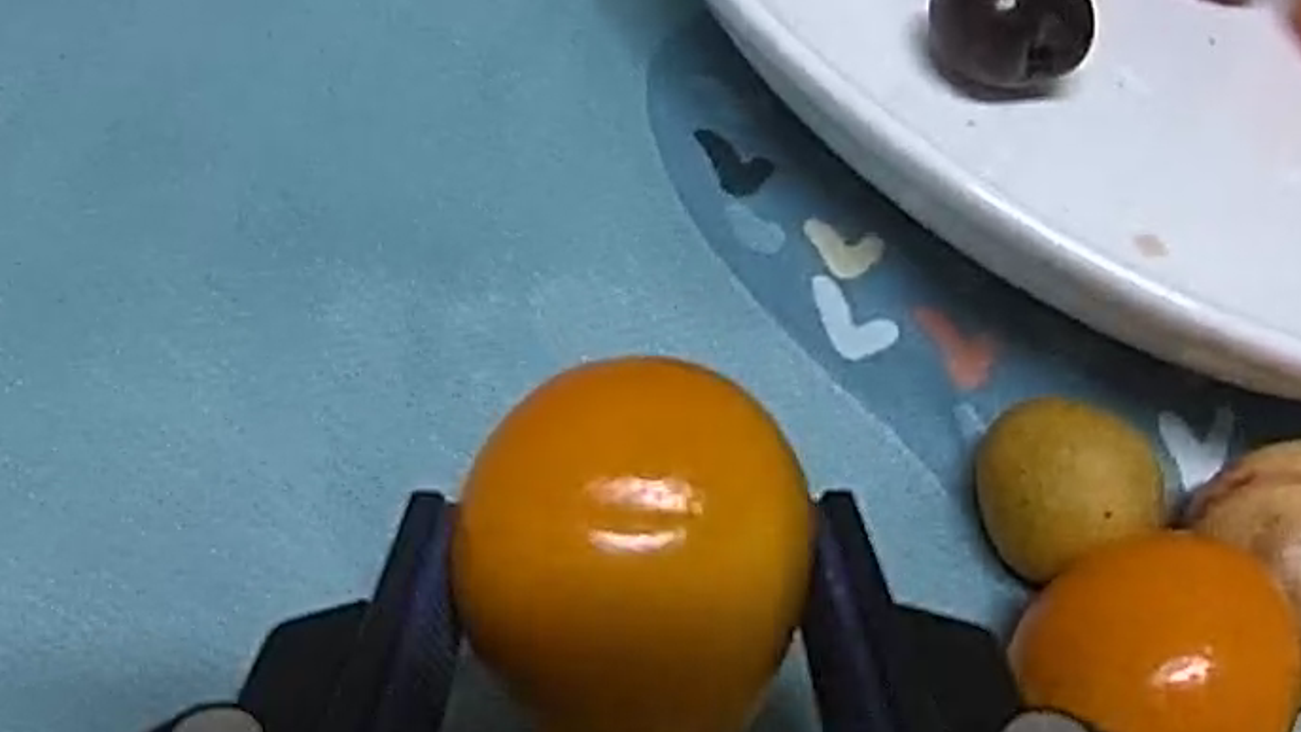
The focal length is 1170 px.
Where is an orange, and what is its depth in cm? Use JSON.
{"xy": [630, 547], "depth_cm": 10.0}
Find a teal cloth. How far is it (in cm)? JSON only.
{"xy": [74, 224], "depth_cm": 16.8}
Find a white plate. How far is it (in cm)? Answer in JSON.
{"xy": [1177, 197], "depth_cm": 20.5}
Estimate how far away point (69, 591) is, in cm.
13.0
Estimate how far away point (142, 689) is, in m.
0.12
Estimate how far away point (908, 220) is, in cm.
19.2
